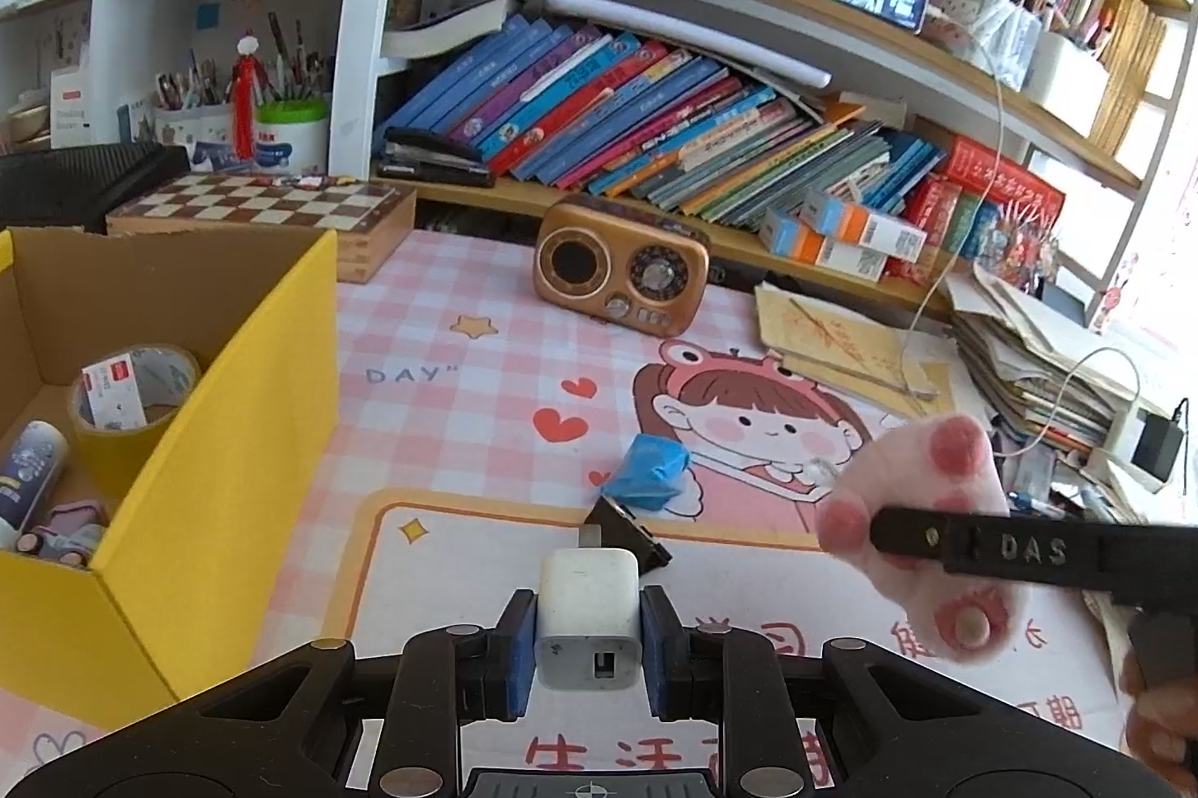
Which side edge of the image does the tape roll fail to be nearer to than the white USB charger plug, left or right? right
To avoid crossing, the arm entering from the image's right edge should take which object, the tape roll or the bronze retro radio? the bronze retro radio
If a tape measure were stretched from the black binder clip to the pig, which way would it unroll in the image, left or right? right
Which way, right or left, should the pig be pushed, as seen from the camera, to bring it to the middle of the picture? left
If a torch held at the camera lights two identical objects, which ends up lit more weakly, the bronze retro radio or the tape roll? the bronze retro radio
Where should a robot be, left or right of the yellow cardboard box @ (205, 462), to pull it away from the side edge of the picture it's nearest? right
